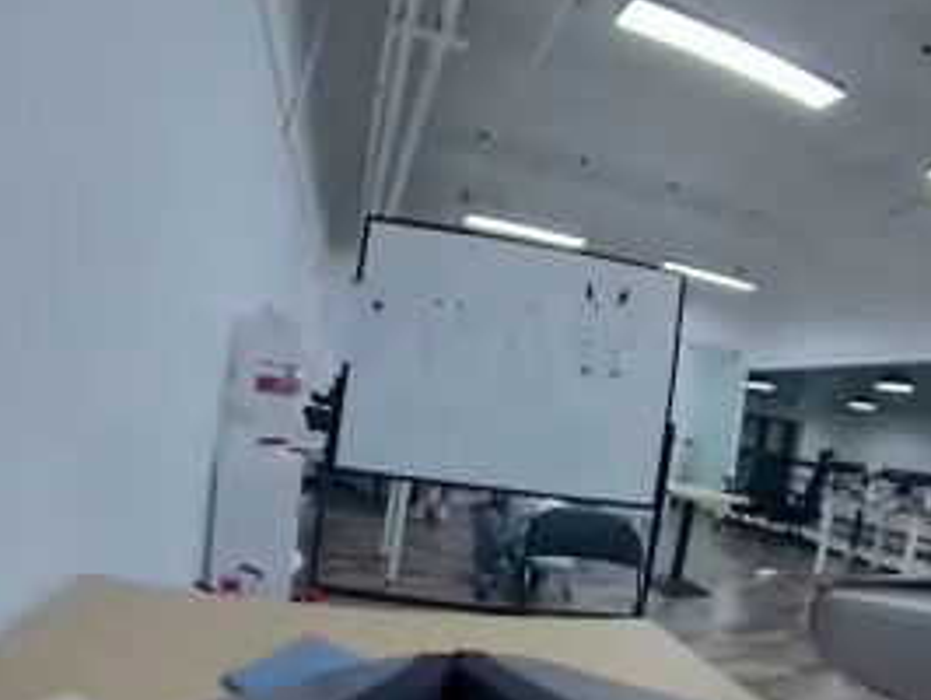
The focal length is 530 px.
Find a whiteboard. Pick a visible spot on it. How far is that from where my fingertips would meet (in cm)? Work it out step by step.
Where the fingertips would meet: at (478, 645), depth ≈ 11.0 cm
Whiteboard: at (505, 365), depth ≈ 177.3 cm
Ahead = object depth - fingertip depth = 177.3 - 11.0 = 166.3 cm
Right of the fingertips ≈ 20.6 cm
Down from the fingertips ≈ -18.0 cm
Distance = √(ahead² + right² + down²) = √(166.3² + 20.6² + (-18.0)²) = 168.5 cm
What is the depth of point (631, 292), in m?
1.80
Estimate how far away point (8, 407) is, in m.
0.53
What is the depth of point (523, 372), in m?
1.78
